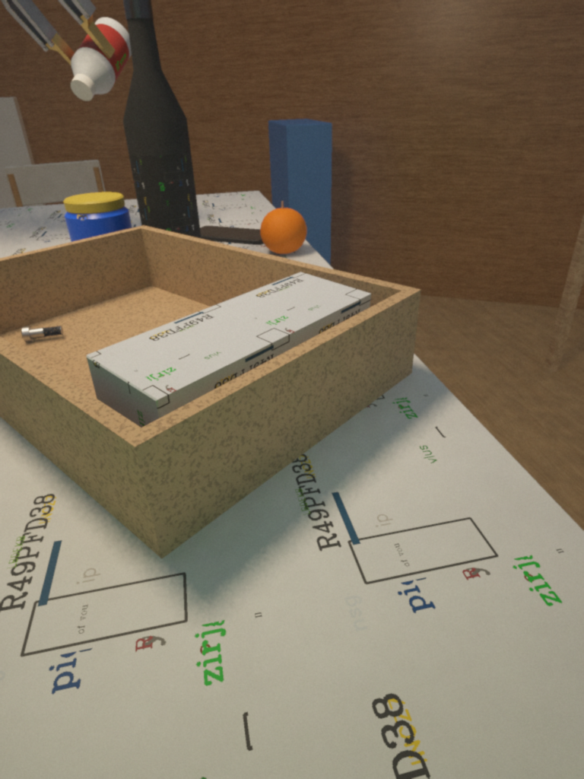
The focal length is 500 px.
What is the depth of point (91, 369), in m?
0.302
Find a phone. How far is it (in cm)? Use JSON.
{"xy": [231, 235], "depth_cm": 82.8}
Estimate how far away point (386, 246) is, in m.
3.009
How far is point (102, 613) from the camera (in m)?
0.238
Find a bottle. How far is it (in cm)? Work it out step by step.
Location: (157, 135)
Endpoints: (123, 124), (186, 116)
Span in the image = √((186 − 123)² + (124 − 116)²) = 64 px
True span ≈ 7.4 cm
Depth = focal length × true span ÷ span in the image = 500 × 7.4 ÷ 64 = 57.8 cm
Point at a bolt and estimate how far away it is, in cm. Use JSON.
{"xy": [40, 332], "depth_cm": 49.4}
